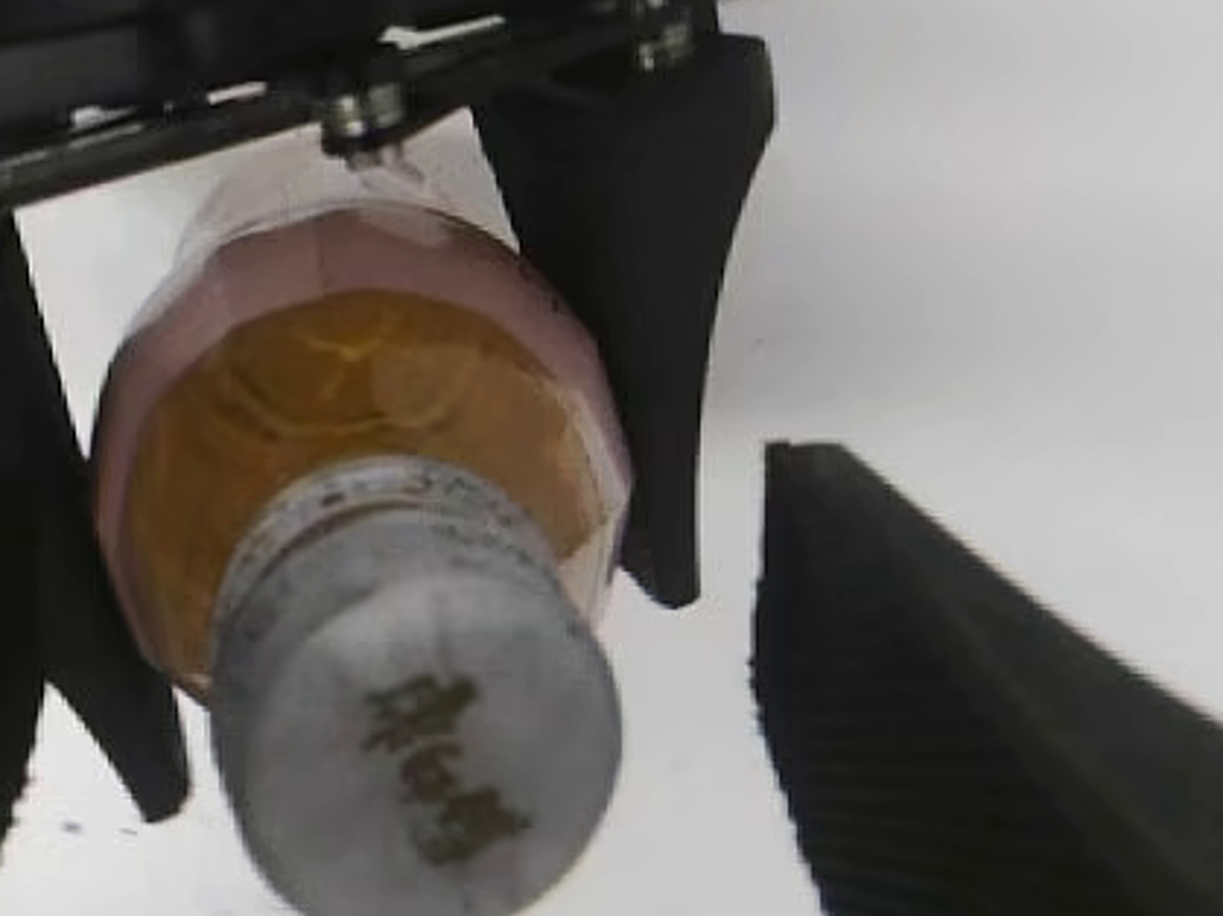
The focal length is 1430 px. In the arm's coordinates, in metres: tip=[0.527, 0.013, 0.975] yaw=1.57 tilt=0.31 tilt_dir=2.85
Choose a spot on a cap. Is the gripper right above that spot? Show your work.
Cap: at (410, 742)
Where the gripper would land: (410, 561)
Offset right in the image ~ -0.003 m
Offset up in the image ~ -0.005 m
Image right, in the arm's axes = (cos(yaw), sin(yaw)) = (cos(1.57), sin(1.57)) = (0.001, 1.000)
Image up, in the arm's axes = (-sin(yaw), cos(yaw)) = (-1.000, 0.001)
Move = offset right * image right + offset up * image up = -0.003 * (0.001, 1.000) + (-0.005) * (-1.000, 0.001) = (0.005, -0.003) m
Goal = tip + move = (0.527, 0.013) + (0.005, -0.003) = (0.532, 0.010) m
Length of the move = sqrt(0.005**2 + (-0.003)**2) = 0.006 m
Lined up (within 0.02 m)? 0.006 < 0.02, so yes
